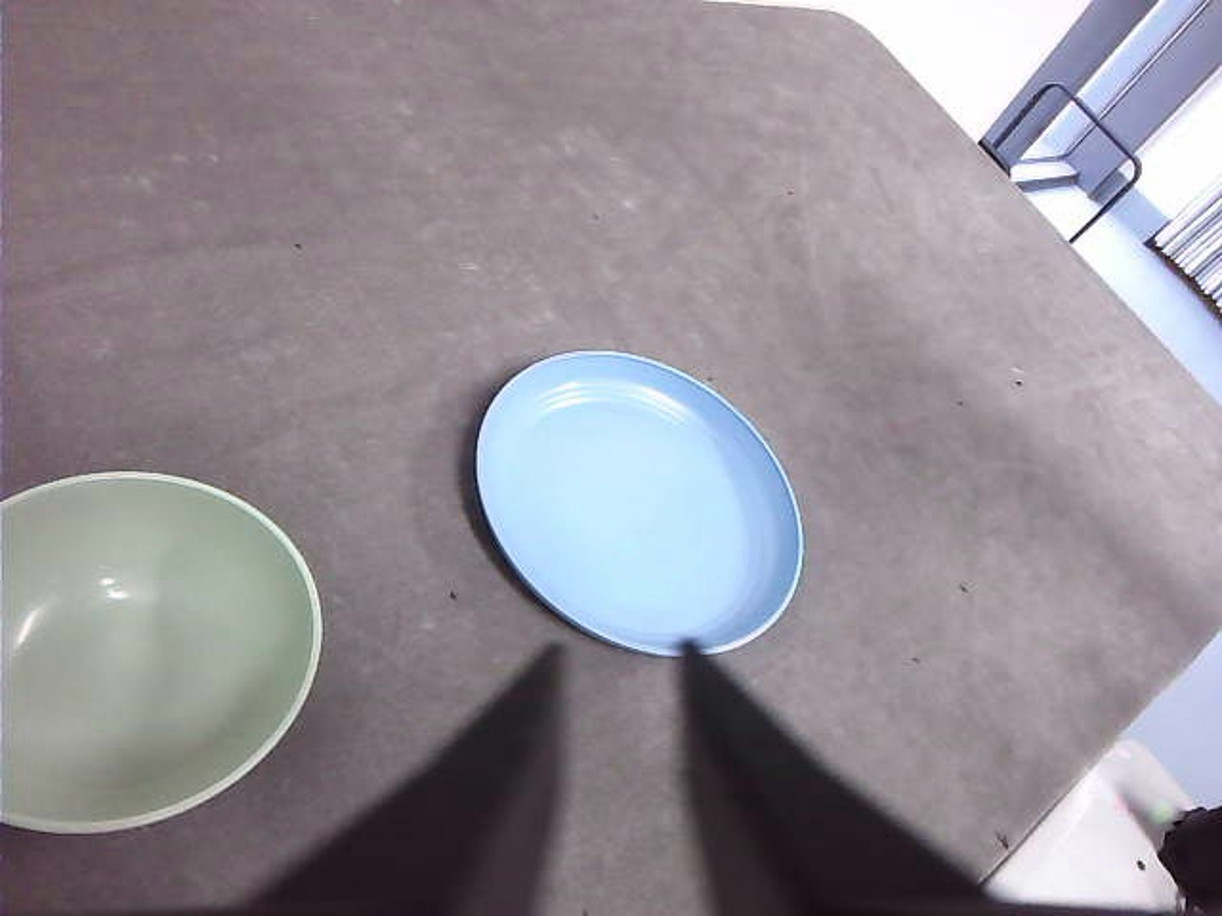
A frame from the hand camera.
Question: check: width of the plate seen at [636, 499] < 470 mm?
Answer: Yep

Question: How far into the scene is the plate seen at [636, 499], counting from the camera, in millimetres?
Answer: 505 mm or so.

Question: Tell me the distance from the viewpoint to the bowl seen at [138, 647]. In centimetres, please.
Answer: Roughly 36.4 cm from the viewpoint.

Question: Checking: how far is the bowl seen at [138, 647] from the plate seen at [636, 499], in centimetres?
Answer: The distance is about 25.9 cm.

